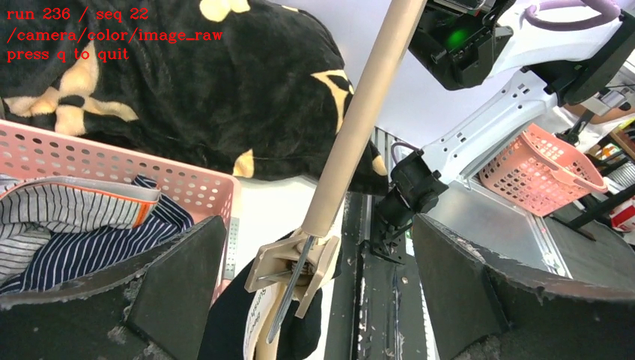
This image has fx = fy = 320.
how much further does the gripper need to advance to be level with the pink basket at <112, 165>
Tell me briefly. Approx. 17.8 centimetres.
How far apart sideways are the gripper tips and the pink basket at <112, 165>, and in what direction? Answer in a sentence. My estimate is 24.7 centimetres to the left.
